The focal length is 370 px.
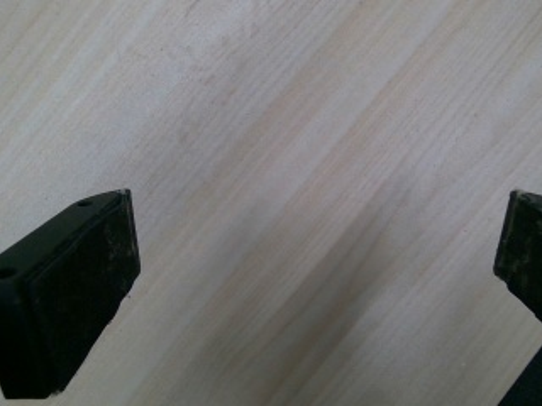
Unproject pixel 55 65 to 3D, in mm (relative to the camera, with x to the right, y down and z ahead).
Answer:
(-78, -50, 136)

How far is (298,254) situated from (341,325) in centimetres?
3.0

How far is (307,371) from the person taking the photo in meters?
0.132

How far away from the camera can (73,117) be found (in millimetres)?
136

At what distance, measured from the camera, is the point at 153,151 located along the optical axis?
0.135 meters

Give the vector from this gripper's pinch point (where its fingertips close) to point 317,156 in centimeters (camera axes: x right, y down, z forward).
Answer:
(0.1, -1.9, 2.4)

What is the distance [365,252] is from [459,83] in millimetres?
74

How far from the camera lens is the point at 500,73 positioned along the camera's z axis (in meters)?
0.136

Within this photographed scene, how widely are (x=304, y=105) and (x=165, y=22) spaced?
59 millimetres

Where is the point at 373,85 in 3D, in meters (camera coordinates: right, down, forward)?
(0.039, -0.044, 0.136)

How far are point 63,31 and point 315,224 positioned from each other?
11.5 centimetres

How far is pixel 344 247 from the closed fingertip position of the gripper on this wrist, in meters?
0.029

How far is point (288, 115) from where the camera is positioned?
0.445ft

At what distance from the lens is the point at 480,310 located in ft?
0.436

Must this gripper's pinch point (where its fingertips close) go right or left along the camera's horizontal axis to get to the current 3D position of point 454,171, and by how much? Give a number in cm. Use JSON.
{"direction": "right", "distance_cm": 5.3}

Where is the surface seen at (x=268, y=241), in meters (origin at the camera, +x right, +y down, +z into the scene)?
(-0.001, 0.014, 0.134)

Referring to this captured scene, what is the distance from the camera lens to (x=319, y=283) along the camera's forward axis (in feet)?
0.437

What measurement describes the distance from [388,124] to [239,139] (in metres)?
0.056

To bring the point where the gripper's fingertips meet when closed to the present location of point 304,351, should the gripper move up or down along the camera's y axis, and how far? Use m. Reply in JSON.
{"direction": "down", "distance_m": 0.052}

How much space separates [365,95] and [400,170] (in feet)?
0.101

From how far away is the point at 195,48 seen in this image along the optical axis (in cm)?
13.7

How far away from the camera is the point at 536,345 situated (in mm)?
132
